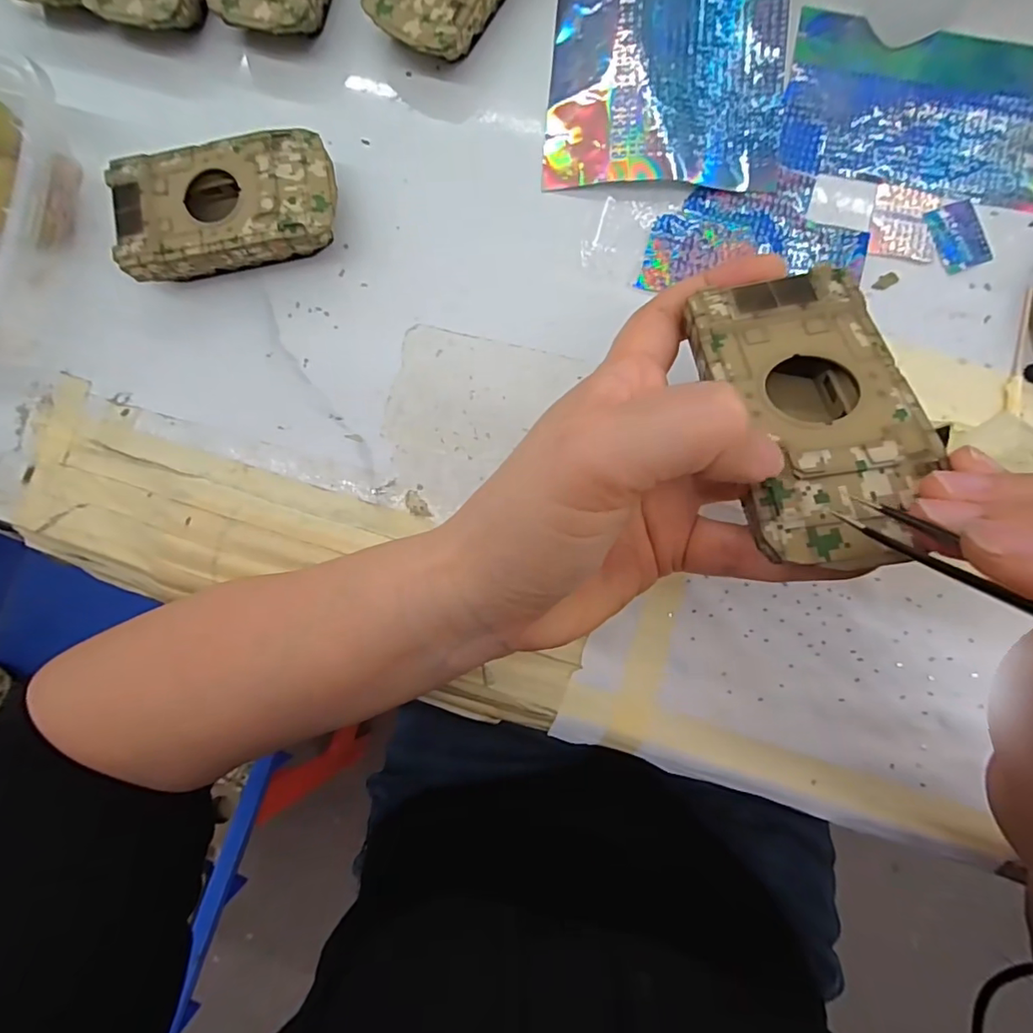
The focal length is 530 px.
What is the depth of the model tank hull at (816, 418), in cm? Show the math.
Opposite edges: (779, 278), (876, 567)
True size ≈ 8.9 cm
Size in pixels = √((876 - 779)² + (567 - 278)²) = 305 px
Depth = focal length × true size / size in pixels = 530 × 8.9 / 305 = 15.5 cm
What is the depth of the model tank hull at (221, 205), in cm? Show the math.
Opposite edges: (115, 227), (337, 184)
True size ≈ 10.3 cm
Size in pixels = √((337 - 115)² + (227 - 184)²) = 226 px
Depth = focal length × true size / size in pixels = 530 × 10.3 / 226 = 24.2 cm
